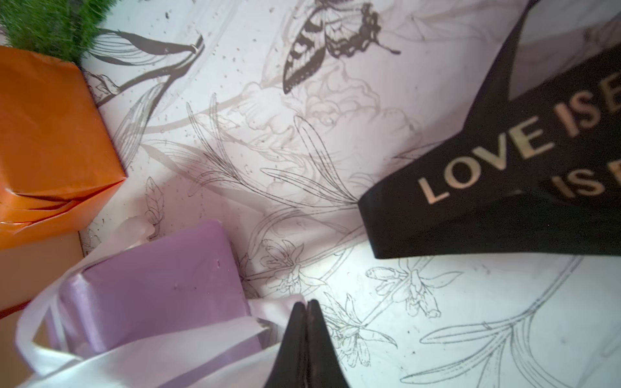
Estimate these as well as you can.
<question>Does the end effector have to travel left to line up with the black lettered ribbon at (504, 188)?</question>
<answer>no</answer>
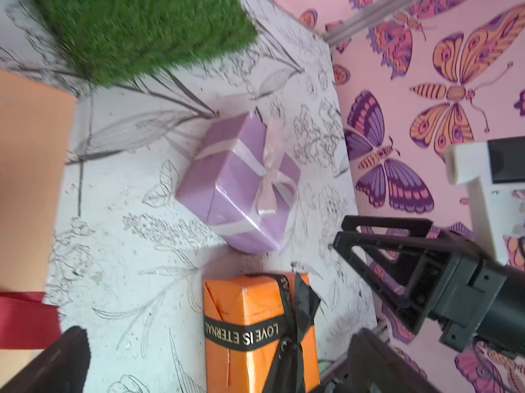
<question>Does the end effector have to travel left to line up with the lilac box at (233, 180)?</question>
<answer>no</answer>
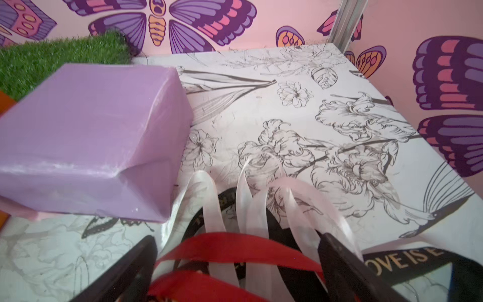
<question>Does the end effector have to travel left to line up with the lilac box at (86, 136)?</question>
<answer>yes</answer>
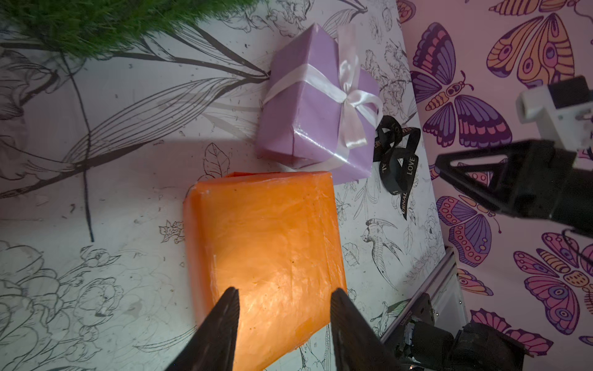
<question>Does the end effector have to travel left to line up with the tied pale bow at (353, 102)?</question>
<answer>no</answer>
